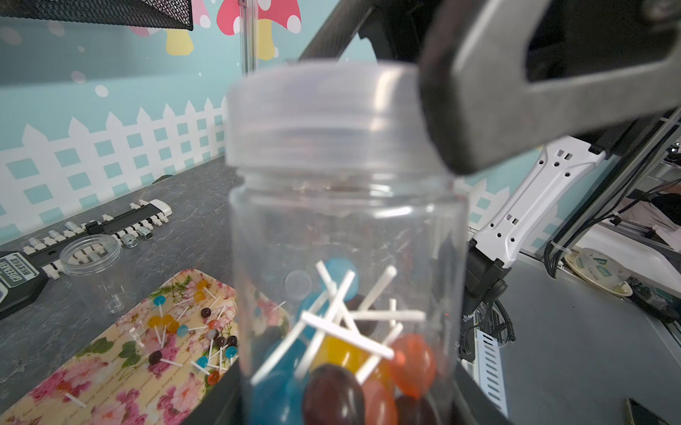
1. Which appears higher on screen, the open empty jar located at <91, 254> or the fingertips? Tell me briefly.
In the image, the open empty jar located at <91, 254> appears higher than the fingertips.
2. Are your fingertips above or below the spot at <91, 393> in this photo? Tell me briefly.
In the photo, the fingertips are above the spot at <91, 393>.
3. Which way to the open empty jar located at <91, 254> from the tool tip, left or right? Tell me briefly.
Looks like left.
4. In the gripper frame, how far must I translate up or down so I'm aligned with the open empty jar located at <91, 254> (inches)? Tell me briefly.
Go 3.7 in down.
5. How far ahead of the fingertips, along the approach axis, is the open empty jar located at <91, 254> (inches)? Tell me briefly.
It's 6.9 in.
